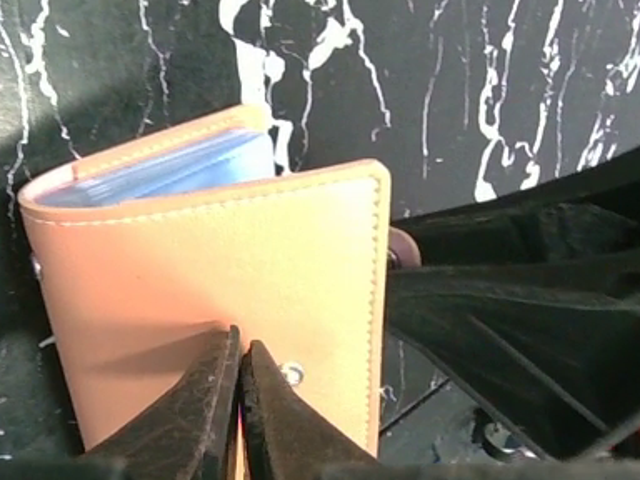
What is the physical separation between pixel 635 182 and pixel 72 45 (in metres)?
0.145

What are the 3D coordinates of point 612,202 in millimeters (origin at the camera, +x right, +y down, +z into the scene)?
(78, -10, 185)

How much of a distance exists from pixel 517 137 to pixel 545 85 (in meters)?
0.028

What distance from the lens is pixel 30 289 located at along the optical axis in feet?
0.483

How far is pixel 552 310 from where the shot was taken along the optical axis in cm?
17.6

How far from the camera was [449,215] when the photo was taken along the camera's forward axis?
21.0 centimetres

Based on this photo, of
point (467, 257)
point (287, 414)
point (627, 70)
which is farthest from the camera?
point (627, 70)

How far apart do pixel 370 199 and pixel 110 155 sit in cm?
6.1

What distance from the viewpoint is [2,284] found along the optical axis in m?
0.141

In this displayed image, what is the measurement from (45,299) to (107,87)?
5.0 centimetres

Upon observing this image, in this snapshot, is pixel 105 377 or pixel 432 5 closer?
pixel 105 377

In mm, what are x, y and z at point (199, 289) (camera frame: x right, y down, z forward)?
(-26, 10, 138)

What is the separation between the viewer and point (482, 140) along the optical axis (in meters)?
0.294

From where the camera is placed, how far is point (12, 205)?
137mm

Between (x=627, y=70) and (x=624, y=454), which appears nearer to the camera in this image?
(x=624, y=454)

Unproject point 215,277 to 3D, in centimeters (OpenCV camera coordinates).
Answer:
(-2.2, 0.8, 13.8)

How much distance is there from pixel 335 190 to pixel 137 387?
65mm

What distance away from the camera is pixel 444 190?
28.3 cm

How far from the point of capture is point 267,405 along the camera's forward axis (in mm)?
99

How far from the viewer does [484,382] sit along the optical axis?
7.83 inches

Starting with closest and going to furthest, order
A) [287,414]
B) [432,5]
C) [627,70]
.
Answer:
[287,414] → [432,5] → [627,70]

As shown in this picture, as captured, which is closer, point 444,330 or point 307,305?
point 307,305

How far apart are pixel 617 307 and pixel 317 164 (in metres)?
0.098
